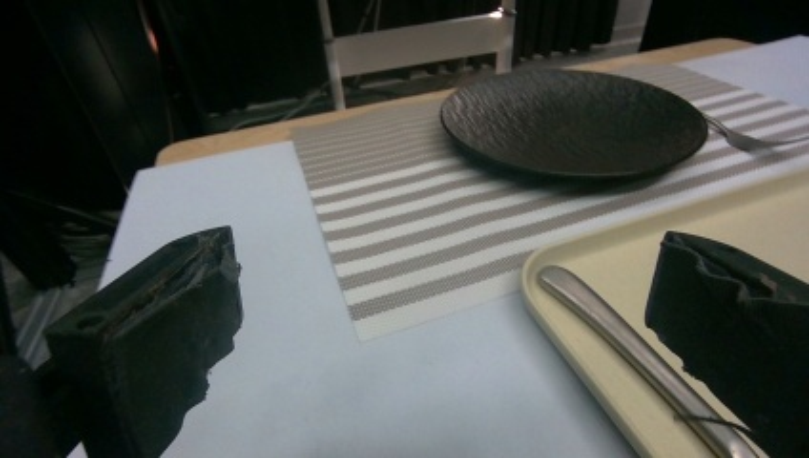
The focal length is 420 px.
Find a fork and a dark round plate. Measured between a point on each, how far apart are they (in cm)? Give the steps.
Fork: pixel (739, 140), depth ≈ 33.6 cm
Dark round plate: pixel (563, 123), depth ≈ 36.3 cm
Offset across the image ≈ 13.5 cm
Depth offset = 36.3 - 33.6 = 2.7 cm
Straight-line distance = √(offset across the image² + depth offset²) = √(13.5² + 2.7²) = 13.8 cm
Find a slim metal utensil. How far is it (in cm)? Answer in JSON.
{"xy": [560, 281], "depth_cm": 22.0}
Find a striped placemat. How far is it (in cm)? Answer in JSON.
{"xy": [434, 226], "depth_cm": 27.5}
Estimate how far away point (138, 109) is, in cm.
117.2
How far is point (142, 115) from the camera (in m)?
1.184
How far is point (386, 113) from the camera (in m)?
0.430
